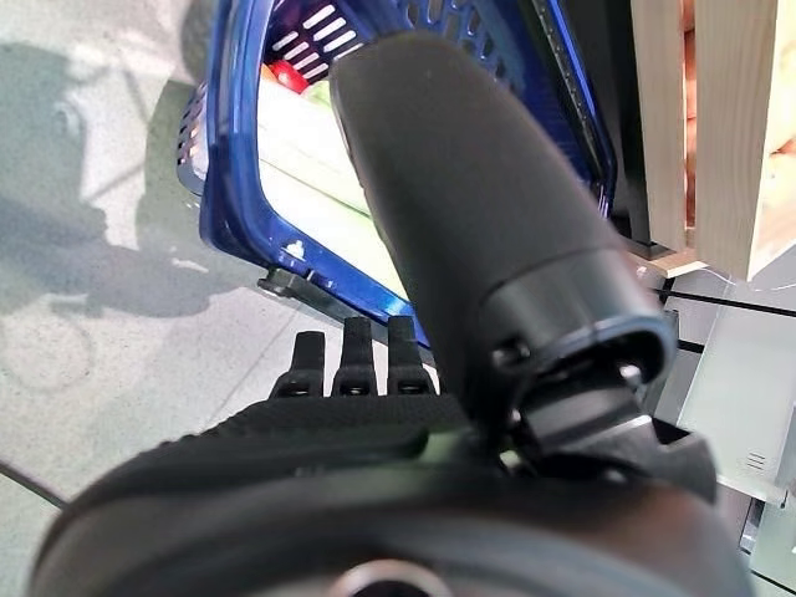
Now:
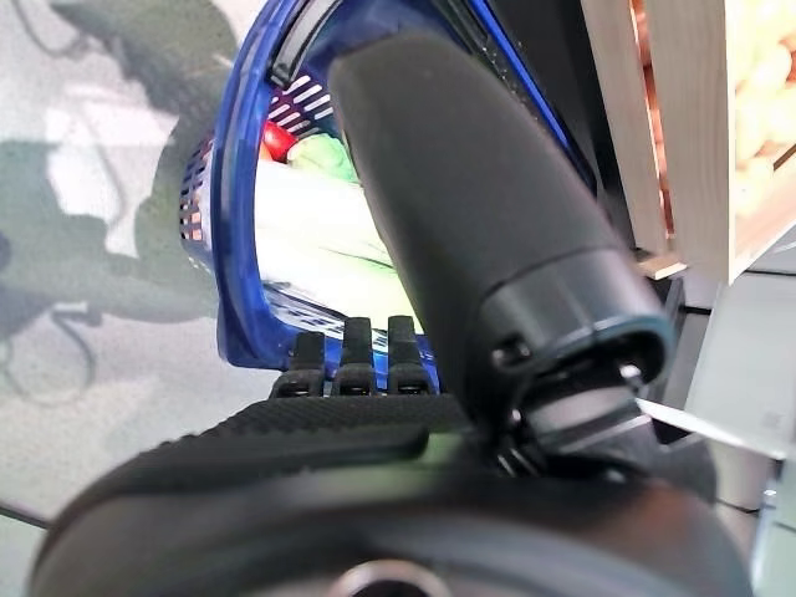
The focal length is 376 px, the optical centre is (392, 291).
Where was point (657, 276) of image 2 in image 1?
[669, 275]
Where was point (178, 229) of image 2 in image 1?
[176, 159]
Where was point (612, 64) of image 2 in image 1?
[651, 29]
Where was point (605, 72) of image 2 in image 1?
[642, 39]
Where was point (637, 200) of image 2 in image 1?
[658, 189]
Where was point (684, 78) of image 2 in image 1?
[727, 43]
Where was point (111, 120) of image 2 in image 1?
[119, 34]
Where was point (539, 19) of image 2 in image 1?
out of view
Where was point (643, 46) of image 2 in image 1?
[687, 8]
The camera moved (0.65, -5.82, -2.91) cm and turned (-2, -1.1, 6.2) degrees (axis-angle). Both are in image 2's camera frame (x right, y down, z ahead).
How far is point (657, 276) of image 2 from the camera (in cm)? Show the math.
Match in image 1: (669, 275)
Lens distortion: small
Corrected for the turn = (669, 275) rotated by (2, 1.1, -6.2) degrees = (677, 231)
Parallax in y = 231 - 276 = -45 px
Pixels from centre = 231 - 291 = -60 px
Depth = (focal length * move down - pixels from centre * move ahead) / parallax = (376 * (-5.82) - (-60) * (-2.91)) / (-45) = (-2188.32 - 174.6) / (-45) = -2362.92 / (-45) = 52.5 cm
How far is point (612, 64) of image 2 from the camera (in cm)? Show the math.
Match in image 1: (651, 29)
Lens distortion: small
Corrected for the turn = (651, 29) rotated by (2, 1.1, -6.2) degrees = (637, -23)
Parallax in y = -23 - 64 = -87 px
Pixels from centre = -23 - 291 = -314 px
Depth = (focal length * move down - pixels from centre * move ahead) / parallax = (376 * (-5.82) - (-314) * (-2.91)) / (-87) = (-2188.32 - 913.74) / (-87) = -3102.06 / (-87) = 35.7 cm
